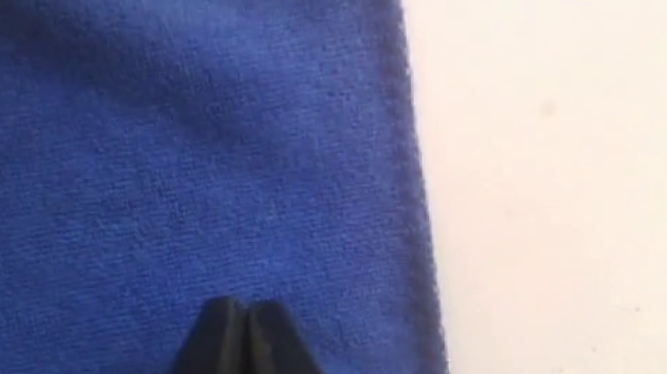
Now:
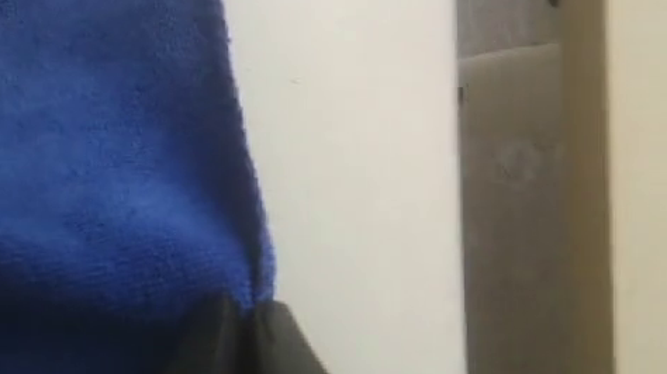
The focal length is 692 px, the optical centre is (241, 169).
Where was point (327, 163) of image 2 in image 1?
out of view
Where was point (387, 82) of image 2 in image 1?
out of view
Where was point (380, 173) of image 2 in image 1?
out of view
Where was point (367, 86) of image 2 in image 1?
out of view
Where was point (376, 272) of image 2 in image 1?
out of view
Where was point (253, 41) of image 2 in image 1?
out of view
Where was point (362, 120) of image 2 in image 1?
out of view
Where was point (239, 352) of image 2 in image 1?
on the gripper
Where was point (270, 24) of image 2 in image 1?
out of view
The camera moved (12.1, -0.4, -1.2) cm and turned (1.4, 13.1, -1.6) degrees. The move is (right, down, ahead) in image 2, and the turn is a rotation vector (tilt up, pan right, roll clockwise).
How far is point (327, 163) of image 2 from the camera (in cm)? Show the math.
Match in image 1: out of view, so can't triangulate
Depth by eye ≈ 21.2 cm
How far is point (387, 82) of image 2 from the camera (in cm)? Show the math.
Match in image 1: out of view, so can't triangulate
Depth by eye ≈ 21.8 cm
